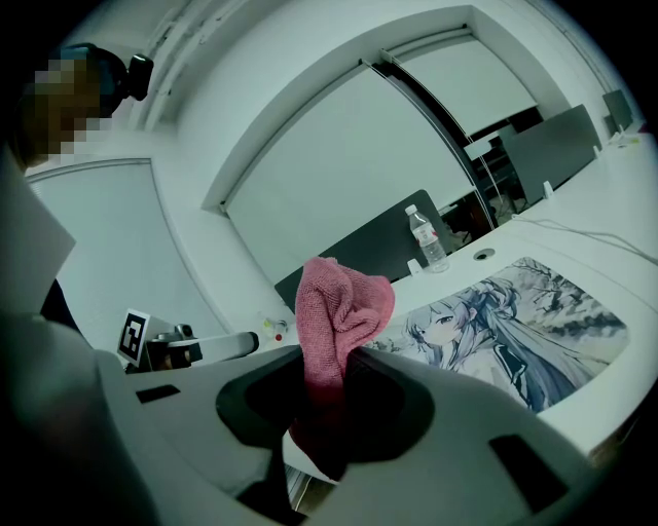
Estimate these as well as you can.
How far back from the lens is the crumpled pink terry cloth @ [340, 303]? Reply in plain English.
It's roughly 96 mm from the lens.
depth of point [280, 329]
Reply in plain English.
794 mm or so.
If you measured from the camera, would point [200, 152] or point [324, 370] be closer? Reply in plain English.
That's point [324, 370].
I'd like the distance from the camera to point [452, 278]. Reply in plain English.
Approximately 369 mm.
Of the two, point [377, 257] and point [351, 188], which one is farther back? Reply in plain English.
Looks like point [351, 188].
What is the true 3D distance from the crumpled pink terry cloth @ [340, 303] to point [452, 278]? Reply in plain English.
Looks like 435 mm.
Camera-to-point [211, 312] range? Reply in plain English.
I'd say 708 mm.
